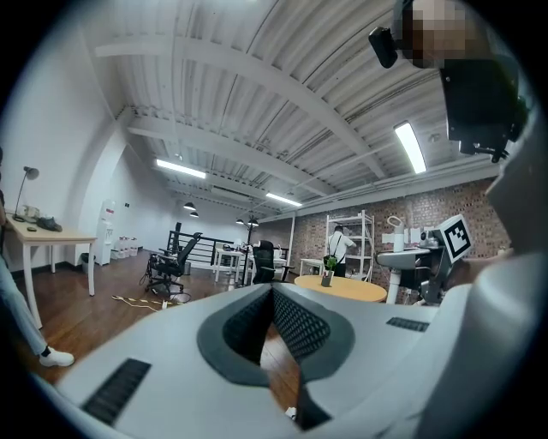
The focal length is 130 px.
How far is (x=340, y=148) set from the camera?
8.329 feet

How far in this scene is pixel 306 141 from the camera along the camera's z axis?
2.528 meters

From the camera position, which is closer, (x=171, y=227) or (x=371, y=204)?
(x=371, y=204)

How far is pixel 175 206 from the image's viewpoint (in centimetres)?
546.4

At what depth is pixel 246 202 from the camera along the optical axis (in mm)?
6408

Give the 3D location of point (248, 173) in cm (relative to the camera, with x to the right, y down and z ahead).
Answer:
(-89.8, -141.0, 420.3)

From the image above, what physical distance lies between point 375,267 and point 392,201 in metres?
1.833

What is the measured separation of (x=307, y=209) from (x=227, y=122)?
4537 mm

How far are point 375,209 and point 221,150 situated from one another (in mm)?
4338

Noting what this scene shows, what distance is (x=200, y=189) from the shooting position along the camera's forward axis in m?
5.730

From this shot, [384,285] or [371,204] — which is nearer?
[384,285]

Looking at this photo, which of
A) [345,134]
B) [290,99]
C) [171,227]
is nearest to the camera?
[290,99]

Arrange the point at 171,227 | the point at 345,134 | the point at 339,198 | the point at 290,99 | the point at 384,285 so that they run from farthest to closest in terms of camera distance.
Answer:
the point at 171,227, the point at 339,198, the point at 384,285, the point at 345,134, the point at 290,99

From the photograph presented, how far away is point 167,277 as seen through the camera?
1.997 meters

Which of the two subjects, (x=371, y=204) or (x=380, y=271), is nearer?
(x=380, y=271)

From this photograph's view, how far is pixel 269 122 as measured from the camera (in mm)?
2141

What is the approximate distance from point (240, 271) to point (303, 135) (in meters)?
4.458

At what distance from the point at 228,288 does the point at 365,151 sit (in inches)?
167.85

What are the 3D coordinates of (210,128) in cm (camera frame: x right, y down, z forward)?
(-140.7, -188.4, 230.9)

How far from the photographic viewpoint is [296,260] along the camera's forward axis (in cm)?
545.0

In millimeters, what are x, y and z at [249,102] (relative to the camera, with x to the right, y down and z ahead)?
(-431, -1892, 1737)

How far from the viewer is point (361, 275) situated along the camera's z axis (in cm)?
252.4

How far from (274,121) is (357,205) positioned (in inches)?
135.58
